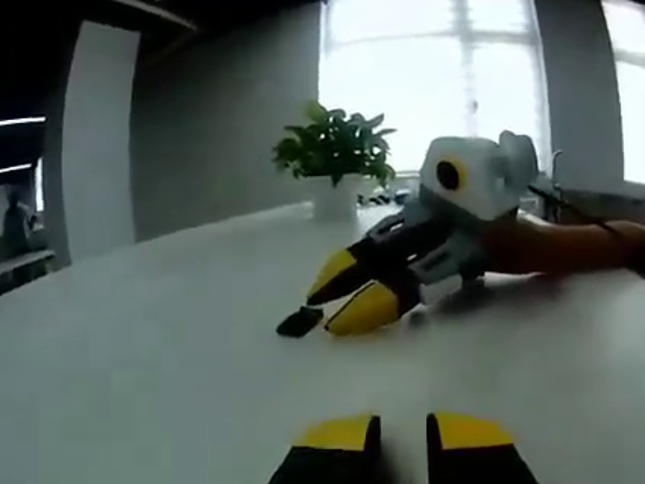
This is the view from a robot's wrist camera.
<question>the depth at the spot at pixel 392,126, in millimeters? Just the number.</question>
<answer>2316</answer>
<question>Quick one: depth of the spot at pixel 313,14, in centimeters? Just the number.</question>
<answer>226.4</answer>
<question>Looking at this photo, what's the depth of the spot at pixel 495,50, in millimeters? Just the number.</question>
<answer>1900</answer>
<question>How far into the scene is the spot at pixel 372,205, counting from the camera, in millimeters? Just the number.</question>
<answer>1292</answer>
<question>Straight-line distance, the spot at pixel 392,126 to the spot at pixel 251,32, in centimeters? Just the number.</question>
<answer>165.7</answer>
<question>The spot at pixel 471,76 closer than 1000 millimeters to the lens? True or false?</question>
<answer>false</answer>
